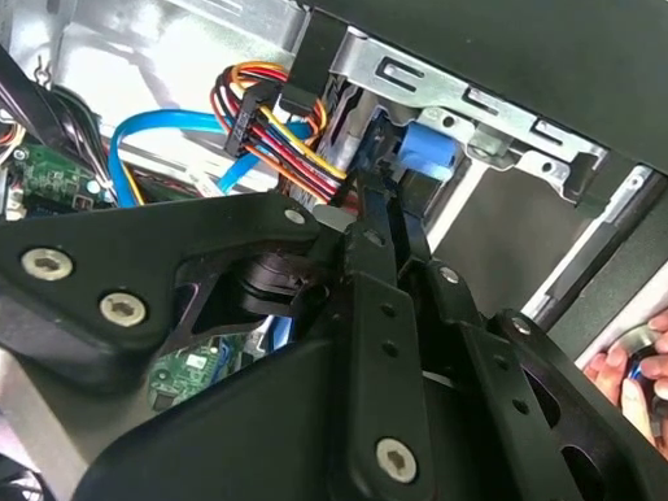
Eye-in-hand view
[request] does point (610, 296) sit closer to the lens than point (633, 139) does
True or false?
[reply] False.
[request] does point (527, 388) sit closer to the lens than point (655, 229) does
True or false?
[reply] True.
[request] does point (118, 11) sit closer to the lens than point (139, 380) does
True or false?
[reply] False.
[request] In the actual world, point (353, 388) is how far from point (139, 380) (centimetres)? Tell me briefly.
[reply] Roughly 2.9 cm in a straight line.
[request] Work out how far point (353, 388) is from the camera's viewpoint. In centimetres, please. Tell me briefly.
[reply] Approximately 7.1 cm.
